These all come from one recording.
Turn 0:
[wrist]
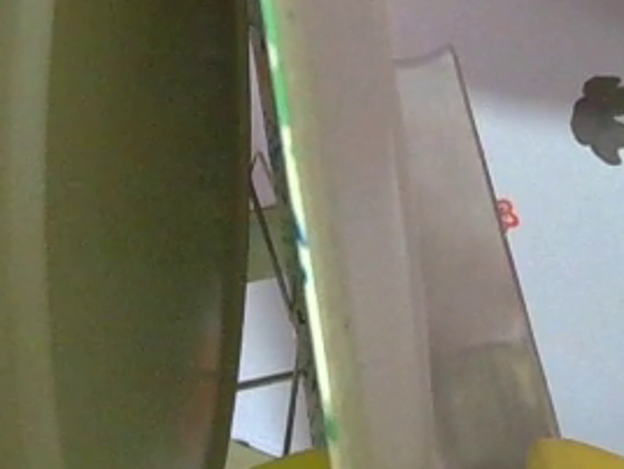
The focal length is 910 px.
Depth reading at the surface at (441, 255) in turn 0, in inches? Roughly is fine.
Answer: About 6 inches from the camera.
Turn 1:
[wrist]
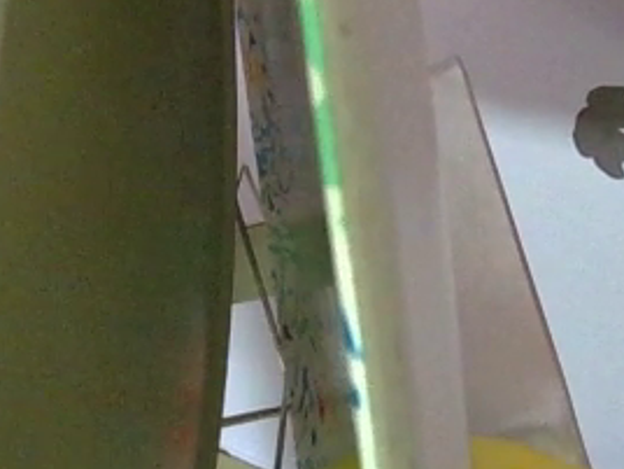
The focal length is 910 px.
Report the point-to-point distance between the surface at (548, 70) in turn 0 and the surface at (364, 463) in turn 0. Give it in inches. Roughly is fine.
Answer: I get 13 inches.
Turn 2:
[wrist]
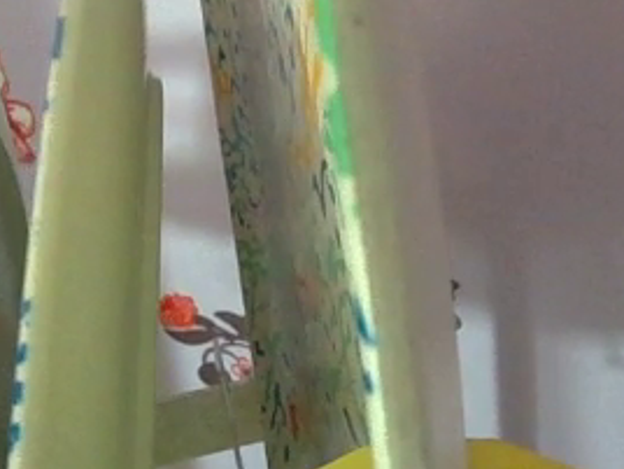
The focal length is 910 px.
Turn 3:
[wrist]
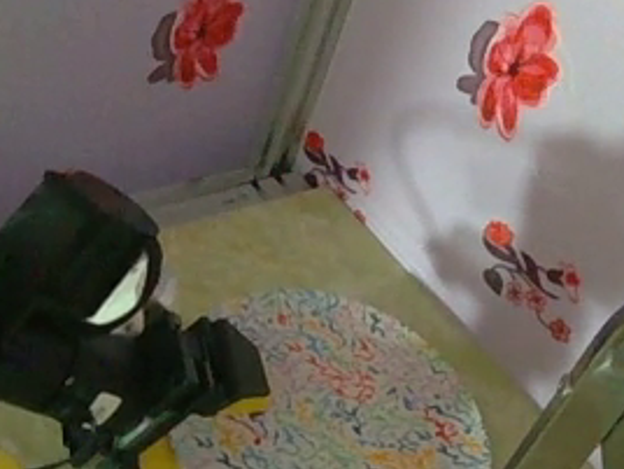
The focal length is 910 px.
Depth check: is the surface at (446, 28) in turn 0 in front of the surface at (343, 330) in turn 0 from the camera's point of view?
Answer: No
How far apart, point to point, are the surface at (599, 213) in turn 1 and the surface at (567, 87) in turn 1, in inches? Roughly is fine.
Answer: 2 inches
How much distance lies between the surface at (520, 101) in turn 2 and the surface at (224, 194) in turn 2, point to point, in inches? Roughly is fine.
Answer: Roughly 7 inches in a straight line.
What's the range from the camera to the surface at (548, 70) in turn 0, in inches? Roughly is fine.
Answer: I'd estimate 15 inches.
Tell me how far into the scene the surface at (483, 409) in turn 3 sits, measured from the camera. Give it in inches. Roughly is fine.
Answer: Looks like 30 inches.
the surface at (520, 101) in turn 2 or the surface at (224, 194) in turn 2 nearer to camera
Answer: Should be the surface at (520, 101) in turn 2.
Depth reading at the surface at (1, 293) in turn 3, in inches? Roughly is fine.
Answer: Its depth is about 18 inches.
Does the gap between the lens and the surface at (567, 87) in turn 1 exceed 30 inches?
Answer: No
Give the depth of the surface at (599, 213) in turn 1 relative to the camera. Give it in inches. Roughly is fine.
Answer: Roughly 15 inches.
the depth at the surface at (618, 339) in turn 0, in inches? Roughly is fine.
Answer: Somewhere near 17 inches.
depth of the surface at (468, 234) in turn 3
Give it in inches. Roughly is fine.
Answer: 31 inches or so.
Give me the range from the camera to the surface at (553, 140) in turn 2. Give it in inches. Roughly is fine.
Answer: Somewhere near 15 inches.
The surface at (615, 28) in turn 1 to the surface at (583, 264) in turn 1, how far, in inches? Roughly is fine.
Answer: I'd say 5 inches.
